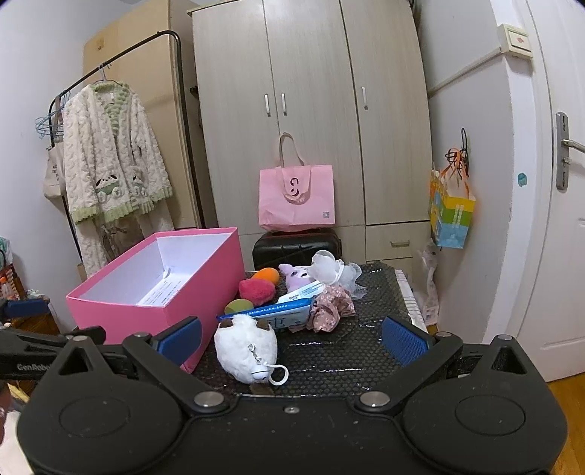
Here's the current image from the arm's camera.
1. i need the depth for the spot at x=74, y=136
(Unit: m)
0.819 meters
2. By how much does the camera's distance to the spot at x=332, y=116 exceed its distance to the orange ball seen at x=266, y=274 in m?
0.629 meters
3. distance the red fluffy ball seen at x=257, y=290 and the blue pouch seen at x=280, y=318
(Unit: m)
0.112 meters
4. What's the difference between how far the red fluffy ball seen at x=257, y=290 is and how far the blue pouch seen at x=280, y=318 is from the camera in m?
0.101 meters
5. How far do you reckon the orange ball seen at x=266, y=274 is from the black suitcase seen at x=295, y=248 in m?
0.603 meters
6. The open pink box seen at x=160, y=295 closer than 0.3 meters to the lens?
no
7. From the camera, how far is the rack seen at x=181, y=88 in m?
0.924 meters
